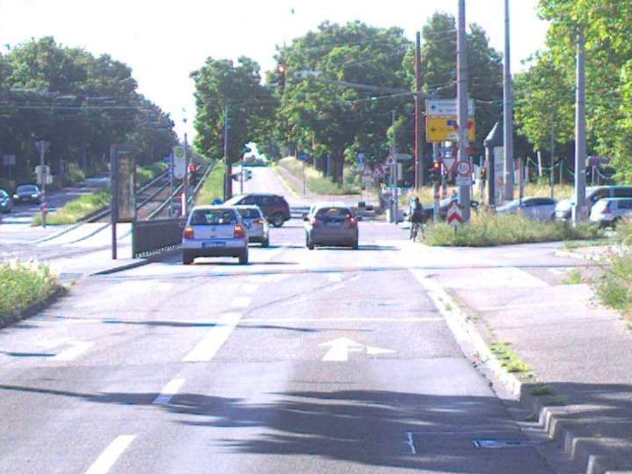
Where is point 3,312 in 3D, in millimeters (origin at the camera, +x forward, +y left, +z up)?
(34774, 3617, -861)

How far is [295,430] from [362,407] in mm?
2511

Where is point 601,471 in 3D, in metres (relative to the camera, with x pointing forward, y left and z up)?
(17.30, -1.65, -1.35)

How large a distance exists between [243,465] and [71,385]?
753 cm

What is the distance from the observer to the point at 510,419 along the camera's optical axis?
21043 mm

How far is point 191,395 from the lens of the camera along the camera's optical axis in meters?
23.7

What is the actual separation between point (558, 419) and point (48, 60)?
21.6m

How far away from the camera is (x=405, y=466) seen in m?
17.4

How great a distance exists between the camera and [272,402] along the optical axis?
74.8 feet

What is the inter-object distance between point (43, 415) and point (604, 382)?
4517 millimetres

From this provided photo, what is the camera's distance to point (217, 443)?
19120 millimetres

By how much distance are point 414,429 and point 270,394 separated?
3919 millimetres

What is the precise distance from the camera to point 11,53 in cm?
4157

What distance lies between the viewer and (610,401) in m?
21.0

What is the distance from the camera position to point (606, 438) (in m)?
18.3

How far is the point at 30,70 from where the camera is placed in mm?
41388

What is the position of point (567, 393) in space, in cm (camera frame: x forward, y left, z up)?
(2198, -186, -114)
